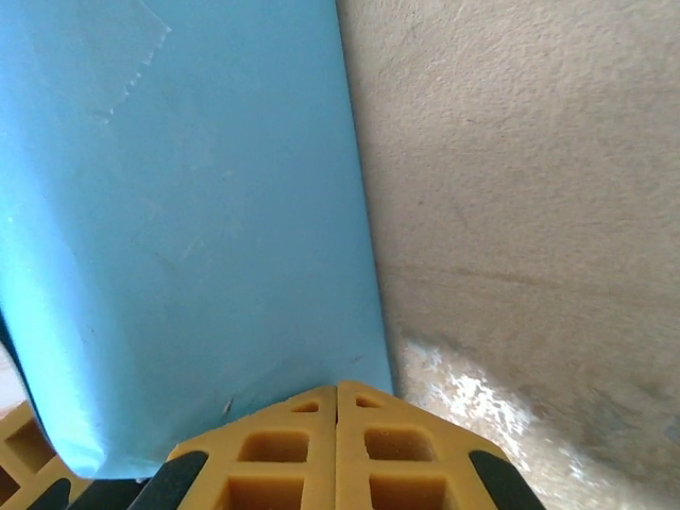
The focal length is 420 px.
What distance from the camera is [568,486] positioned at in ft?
0.284

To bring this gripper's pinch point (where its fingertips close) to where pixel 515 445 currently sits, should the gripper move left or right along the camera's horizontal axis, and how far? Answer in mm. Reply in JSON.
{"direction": "right", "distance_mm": 39}

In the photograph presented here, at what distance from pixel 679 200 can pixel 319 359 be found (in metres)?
0.069

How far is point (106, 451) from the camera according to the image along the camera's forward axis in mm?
64

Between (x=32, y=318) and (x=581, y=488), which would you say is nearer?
(x=32, y=318)

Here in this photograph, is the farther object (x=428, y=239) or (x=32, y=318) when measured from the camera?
(x=428, y=239)

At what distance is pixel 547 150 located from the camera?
2.79 inches

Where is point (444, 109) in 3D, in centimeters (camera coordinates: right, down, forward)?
(2.1, -2.8, 8.3)

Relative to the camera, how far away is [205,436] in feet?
0.226

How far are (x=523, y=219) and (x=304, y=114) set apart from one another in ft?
0.157

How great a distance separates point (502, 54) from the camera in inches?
2.83

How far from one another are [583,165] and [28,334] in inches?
3.59

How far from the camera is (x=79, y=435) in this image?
0.213 ft

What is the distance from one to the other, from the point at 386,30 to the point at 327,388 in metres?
0.076

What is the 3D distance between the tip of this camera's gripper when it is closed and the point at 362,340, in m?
0.016

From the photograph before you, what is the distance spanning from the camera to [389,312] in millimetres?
110

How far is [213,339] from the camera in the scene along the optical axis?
0.074 metres

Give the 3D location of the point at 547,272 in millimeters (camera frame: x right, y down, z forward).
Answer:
(39, 4, 77)

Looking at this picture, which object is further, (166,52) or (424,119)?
(424,119)

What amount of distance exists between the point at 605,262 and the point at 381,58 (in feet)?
0.195

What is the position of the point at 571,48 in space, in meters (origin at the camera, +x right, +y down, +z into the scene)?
(0.036, -0.032, 0.064)

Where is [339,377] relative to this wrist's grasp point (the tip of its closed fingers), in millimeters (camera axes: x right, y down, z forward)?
(0, -5, 3)

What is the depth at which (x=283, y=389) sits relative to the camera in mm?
85

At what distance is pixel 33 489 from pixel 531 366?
116 mm
